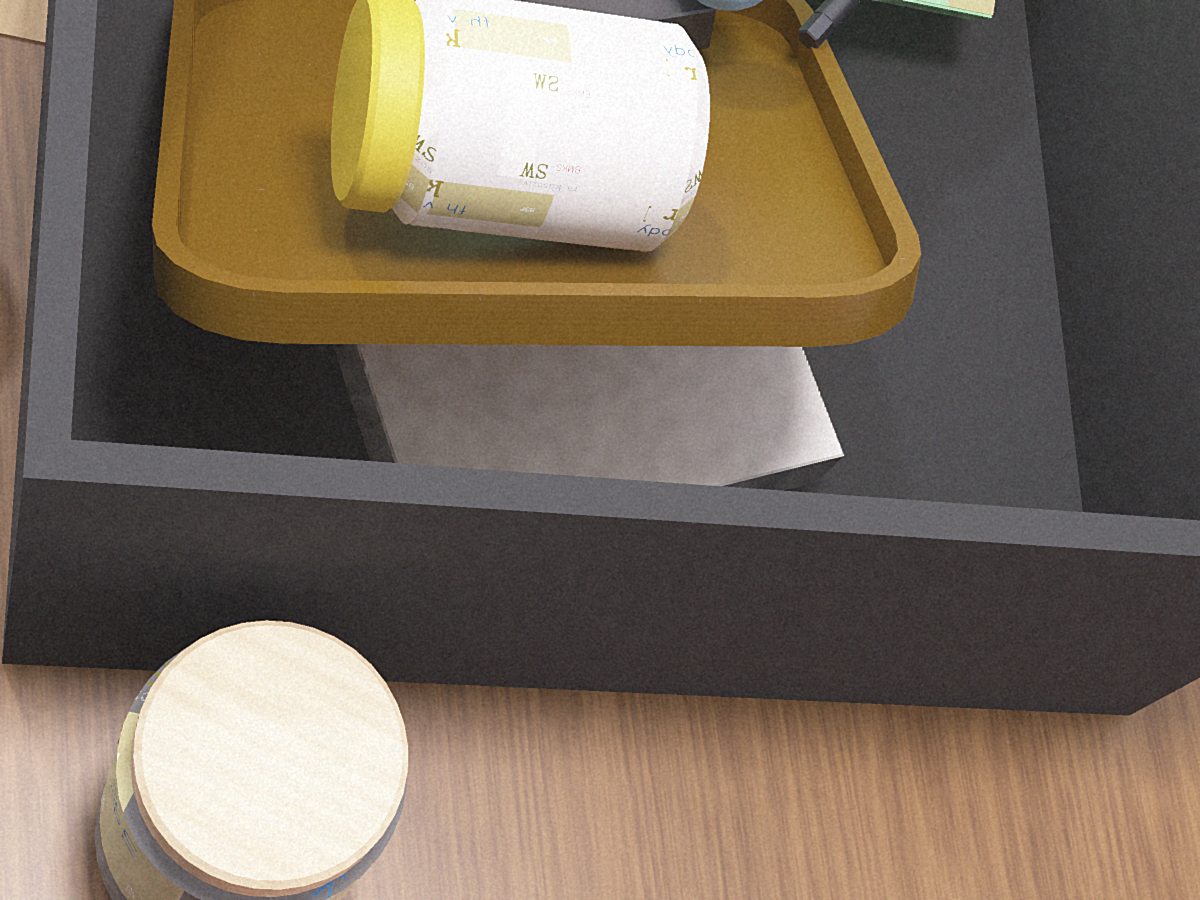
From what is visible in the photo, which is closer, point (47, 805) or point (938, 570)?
point (938, 570)

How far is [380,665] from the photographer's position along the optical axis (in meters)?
0.738

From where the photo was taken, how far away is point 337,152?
0.668 metres

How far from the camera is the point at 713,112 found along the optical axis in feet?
2.551

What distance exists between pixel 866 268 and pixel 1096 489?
192 mm

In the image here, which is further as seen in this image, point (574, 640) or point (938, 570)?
point (574, 640)

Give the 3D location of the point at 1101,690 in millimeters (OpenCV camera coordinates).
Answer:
(176, 84, 794)

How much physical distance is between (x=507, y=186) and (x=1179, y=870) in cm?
36.7

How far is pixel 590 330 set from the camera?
64.8 centimetres

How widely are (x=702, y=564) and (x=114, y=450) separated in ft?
0.567

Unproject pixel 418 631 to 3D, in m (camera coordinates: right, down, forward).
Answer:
(-0.057, 0.057, 0.705)

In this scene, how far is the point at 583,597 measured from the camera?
677mm

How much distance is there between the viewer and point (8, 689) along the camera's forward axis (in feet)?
2.371

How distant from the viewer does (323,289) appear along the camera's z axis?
0.632m

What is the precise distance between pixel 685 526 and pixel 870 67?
0.338m

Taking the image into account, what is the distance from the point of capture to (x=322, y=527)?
2.012ft

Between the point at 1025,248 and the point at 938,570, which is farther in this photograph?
the point at 1025,248
